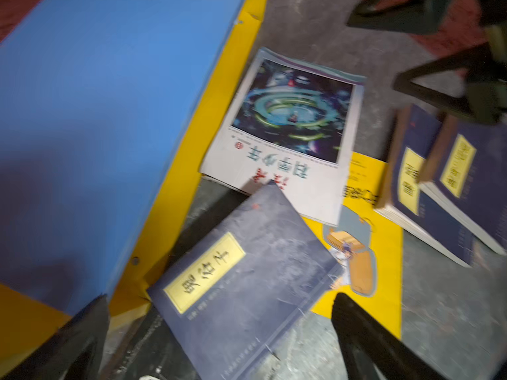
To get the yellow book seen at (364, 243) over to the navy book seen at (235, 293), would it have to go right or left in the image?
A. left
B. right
A
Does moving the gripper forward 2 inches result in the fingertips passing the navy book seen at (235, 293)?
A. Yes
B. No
B
